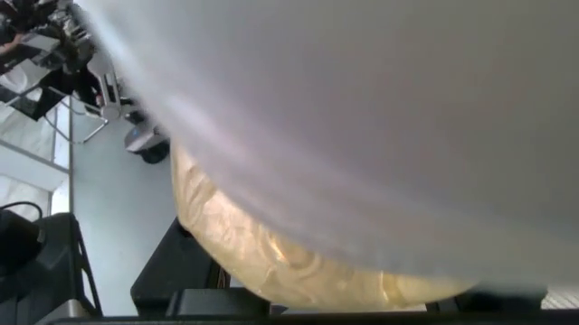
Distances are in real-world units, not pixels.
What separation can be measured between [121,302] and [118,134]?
1.432 metres

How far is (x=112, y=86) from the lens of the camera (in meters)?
1.659

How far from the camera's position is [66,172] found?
90.60 inches

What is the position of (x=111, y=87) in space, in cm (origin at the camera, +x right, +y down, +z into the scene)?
(-100.3, -42.1, 165.8)

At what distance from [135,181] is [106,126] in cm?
91.7

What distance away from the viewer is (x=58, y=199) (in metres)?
2.138

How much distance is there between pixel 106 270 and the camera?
5.173ft

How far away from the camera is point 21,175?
7.198ft

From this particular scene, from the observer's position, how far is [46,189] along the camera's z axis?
7.525ft

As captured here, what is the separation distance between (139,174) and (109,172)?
33.1cm

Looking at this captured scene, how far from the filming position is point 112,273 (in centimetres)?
154.2

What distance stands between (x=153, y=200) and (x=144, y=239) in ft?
0.787

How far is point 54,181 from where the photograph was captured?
2291 millimetres

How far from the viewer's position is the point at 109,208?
1.866 meters

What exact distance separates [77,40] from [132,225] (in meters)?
1.001

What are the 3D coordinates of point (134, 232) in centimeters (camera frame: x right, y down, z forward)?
(-87.0, 40.1, 165.2)

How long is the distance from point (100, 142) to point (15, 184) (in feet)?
2.610

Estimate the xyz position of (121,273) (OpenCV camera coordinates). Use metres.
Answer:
(-0.868, 0.581, 1.519)
